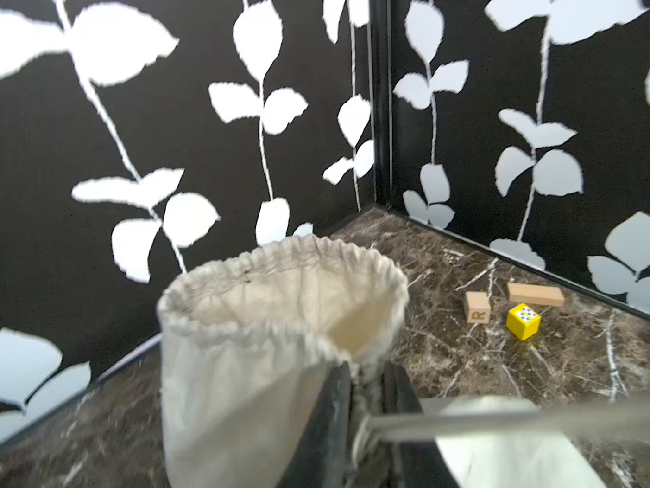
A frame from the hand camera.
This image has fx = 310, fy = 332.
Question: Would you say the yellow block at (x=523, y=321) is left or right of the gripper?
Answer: right

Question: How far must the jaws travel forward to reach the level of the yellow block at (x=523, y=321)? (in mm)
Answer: approx. 243 millimeters

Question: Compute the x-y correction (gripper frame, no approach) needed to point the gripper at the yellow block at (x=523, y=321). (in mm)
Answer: 212 millimeters right; 234 millimeters down

